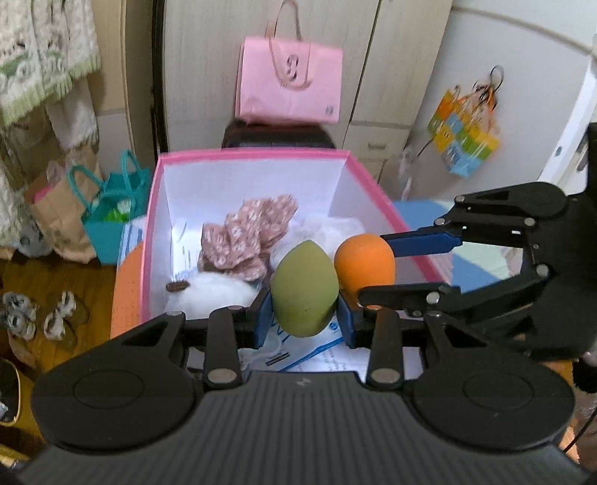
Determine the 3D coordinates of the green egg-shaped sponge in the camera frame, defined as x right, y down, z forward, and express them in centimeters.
[0.2, 2.7, 13.4]
